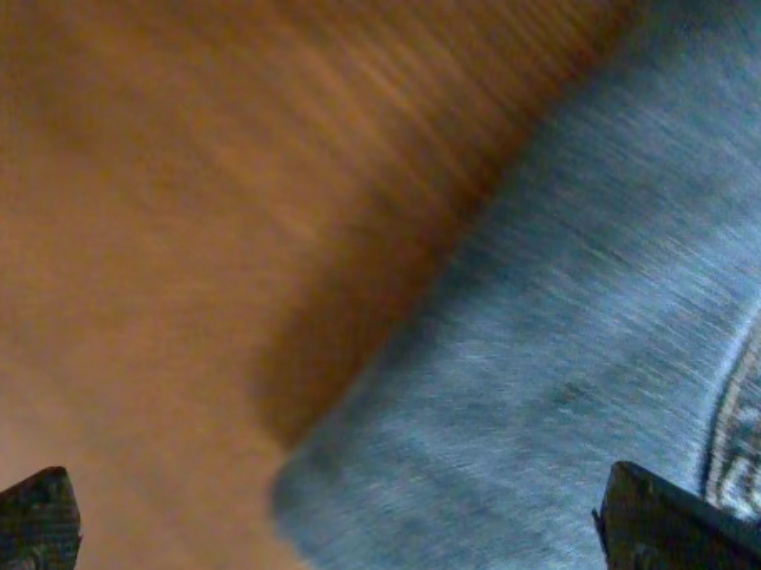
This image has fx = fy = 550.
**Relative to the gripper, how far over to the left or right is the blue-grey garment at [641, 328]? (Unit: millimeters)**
67mm to the right

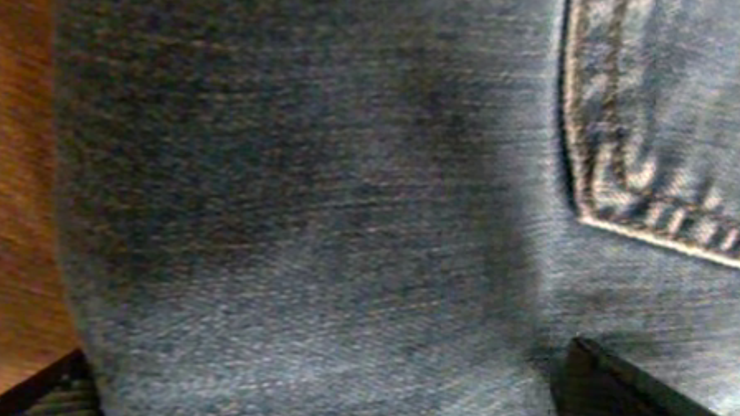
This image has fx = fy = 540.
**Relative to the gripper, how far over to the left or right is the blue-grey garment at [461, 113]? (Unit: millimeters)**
19mm to the right

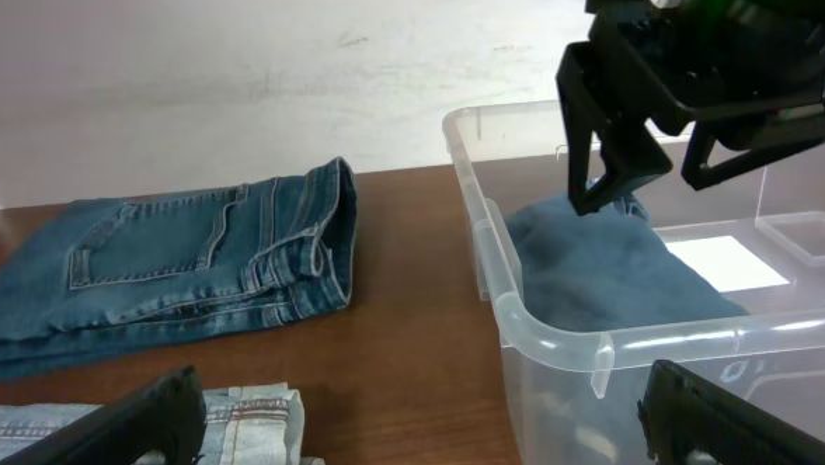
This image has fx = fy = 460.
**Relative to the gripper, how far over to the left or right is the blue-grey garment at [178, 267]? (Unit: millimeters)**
213mm to the left

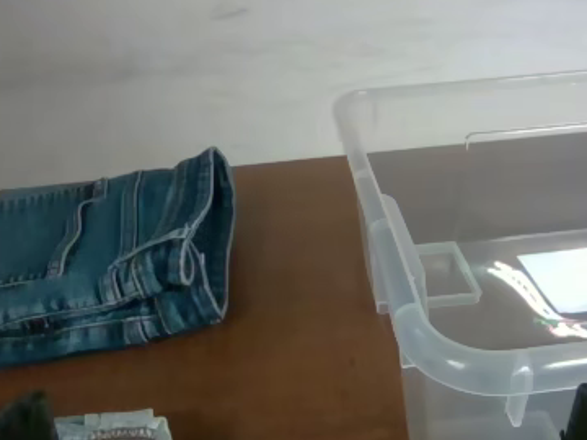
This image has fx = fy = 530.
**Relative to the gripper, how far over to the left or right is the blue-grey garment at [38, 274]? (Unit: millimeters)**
204mm to the left

